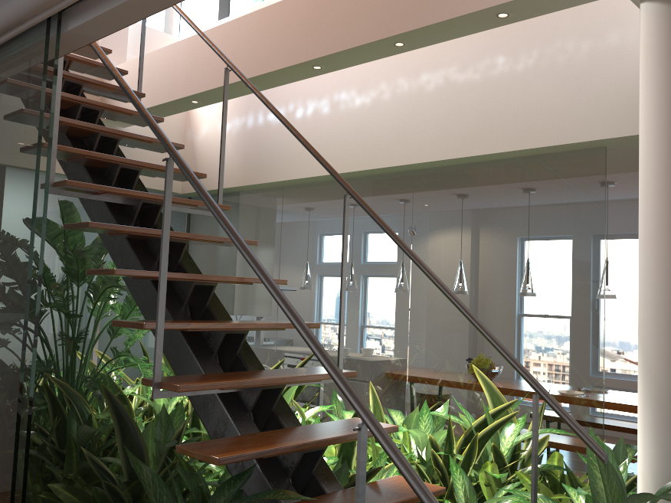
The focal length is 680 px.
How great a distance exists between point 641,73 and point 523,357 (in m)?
1.70

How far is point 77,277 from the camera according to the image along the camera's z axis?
12.4 feet

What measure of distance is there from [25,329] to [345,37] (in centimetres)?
214

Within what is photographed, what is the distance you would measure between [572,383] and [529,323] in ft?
1.24

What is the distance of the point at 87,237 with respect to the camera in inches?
204

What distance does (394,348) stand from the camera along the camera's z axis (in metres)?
4.21

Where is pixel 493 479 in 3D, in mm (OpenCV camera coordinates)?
(645, 930, 2768)

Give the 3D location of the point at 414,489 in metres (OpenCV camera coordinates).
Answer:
(0.15, 0.47, 1.33)

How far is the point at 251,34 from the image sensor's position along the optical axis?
13.0ft

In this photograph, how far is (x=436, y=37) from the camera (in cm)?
322

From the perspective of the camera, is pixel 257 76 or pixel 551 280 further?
pixel 257 76

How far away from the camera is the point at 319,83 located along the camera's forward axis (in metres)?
4.64

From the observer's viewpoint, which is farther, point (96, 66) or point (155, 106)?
point (155, 106)

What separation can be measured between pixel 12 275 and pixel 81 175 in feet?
3.01

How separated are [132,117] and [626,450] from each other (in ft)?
9.24

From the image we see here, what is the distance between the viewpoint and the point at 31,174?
2136mm

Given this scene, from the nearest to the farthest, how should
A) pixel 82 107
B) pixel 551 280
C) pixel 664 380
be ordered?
pixel 664 380
pixel 82 107
pixel 551 280

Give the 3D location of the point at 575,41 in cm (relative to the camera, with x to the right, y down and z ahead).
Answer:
(121, -106, 340)

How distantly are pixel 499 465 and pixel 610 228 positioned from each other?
5717 millimetres

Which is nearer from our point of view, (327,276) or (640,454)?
(640,454)

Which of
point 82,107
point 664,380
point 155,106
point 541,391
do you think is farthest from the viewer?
point 155,106

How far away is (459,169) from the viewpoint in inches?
157

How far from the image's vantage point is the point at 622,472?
259 centimetres
